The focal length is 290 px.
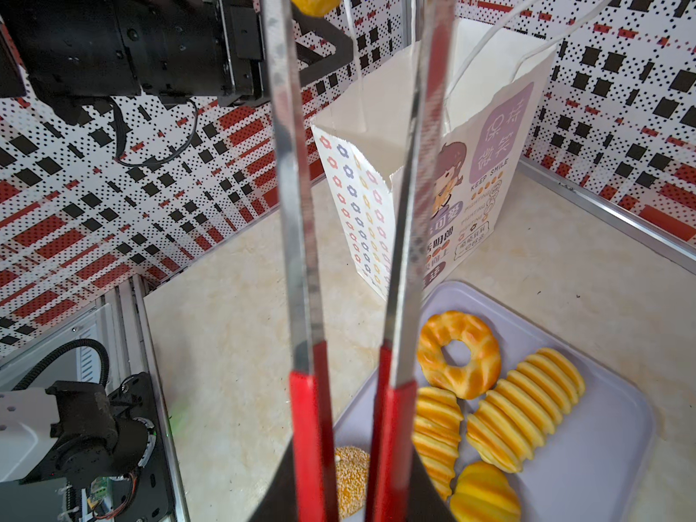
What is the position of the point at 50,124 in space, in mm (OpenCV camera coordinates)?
(-409, -176, 400)

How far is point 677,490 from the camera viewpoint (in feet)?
0.96

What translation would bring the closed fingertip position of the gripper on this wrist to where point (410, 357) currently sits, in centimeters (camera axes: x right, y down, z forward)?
(1.3, -3.1, -3.9)

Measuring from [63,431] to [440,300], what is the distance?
0.46m

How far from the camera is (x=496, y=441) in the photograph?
1.029 feet

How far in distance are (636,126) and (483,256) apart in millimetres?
267

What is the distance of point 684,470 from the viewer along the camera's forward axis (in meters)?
0.30

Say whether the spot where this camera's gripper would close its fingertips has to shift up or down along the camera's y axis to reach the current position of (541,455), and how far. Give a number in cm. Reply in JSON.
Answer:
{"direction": "down", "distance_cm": 15.4}

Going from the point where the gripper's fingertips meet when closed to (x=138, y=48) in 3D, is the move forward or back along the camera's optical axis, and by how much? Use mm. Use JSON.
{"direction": "forward", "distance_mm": 84}

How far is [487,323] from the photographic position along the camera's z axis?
41.1 cm

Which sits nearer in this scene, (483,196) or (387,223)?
(387,223)

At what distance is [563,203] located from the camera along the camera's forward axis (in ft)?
1.59

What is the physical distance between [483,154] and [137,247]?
0.62m

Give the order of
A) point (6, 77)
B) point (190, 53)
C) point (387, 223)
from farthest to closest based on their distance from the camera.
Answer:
point (387, 223), point (190, 53), point (6, 77)

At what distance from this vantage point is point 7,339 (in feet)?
1.79

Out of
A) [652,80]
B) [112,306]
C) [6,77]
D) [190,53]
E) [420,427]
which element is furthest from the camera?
[112,306]

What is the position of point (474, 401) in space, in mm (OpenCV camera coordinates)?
(159, 164, 368)

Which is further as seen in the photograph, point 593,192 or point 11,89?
point 593,192

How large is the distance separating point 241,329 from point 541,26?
25.40 inches

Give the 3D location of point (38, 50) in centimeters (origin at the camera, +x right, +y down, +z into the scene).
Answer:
(-17.3, -11.0, 16.1)

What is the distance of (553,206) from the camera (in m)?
0.49

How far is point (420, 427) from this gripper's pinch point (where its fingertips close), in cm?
28.0

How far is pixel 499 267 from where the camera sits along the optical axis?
1.481ft

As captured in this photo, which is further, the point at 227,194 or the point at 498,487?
the point at 227,194

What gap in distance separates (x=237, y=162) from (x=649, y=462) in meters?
0.71

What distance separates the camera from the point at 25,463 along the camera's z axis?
11.02 inches

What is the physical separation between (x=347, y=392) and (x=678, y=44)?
0.56 metres
